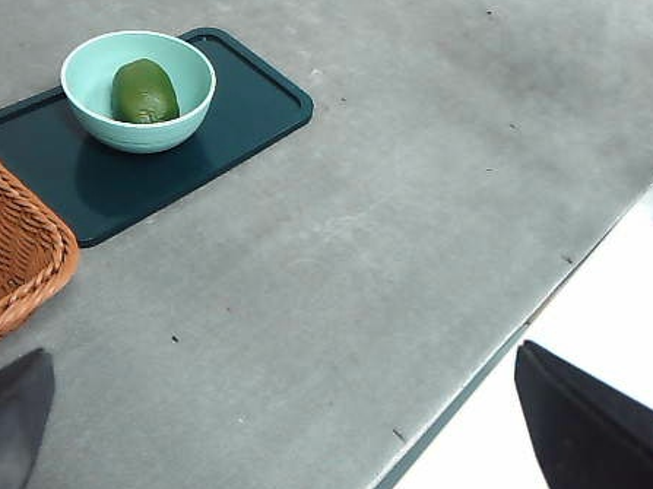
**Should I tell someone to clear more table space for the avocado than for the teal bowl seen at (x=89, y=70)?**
no

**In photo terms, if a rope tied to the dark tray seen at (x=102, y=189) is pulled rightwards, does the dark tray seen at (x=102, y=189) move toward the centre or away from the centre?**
toward the centre

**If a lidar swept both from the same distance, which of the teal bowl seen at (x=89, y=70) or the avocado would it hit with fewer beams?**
the avocado

